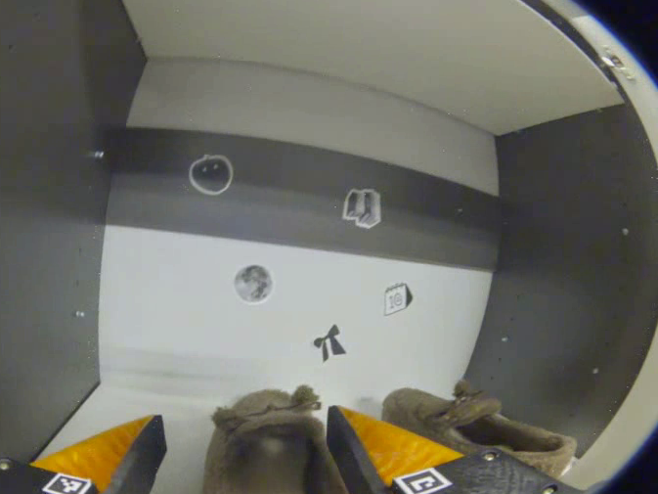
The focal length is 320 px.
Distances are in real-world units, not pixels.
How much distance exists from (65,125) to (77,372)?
0.802 ft

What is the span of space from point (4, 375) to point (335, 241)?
1.029 ft

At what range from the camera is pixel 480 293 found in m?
0.410

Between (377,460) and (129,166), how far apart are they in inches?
12.64

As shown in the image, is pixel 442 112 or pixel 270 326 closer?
pixel 270 326

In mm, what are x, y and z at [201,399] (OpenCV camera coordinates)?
(-128, 190, 282)

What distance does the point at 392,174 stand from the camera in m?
0.349

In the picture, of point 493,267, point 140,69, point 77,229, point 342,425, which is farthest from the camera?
point 493,267

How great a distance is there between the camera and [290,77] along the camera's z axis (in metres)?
0.306

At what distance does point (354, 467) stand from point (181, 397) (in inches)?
10.29

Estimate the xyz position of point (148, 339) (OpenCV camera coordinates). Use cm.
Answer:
(-17.7, 10.8, 26.2)

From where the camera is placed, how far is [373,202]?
34.0 cm

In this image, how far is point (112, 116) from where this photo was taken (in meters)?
0.210

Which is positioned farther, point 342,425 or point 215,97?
point 215,97

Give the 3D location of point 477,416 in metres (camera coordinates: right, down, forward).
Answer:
(0.135, 0.147, 0.201)

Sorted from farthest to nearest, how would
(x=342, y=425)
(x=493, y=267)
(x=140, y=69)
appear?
(x=493, y=267) → (x=140, y=69) → (x=342, y=425)

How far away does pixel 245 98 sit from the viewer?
28.9 centimetres

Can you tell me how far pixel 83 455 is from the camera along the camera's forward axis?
0.066 m

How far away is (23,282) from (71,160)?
10.7 cm

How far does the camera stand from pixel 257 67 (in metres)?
0.293

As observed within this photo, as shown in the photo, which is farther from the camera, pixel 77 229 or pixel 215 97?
pixel 215 97

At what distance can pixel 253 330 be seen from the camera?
0.299 m

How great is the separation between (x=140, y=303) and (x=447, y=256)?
1.160 feet
